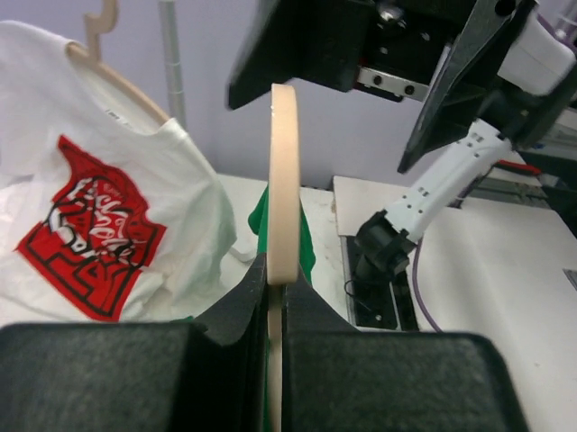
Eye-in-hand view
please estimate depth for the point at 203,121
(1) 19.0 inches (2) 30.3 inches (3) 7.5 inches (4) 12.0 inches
2
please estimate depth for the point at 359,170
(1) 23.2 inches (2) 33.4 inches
2
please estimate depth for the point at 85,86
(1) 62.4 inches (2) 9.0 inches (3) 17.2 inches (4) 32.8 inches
3
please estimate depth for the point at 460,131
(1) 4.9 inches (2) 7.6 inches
2
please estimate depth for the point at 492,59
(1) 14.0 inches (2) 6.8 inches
2
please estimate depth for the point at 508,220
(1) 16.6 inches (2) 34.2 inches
2
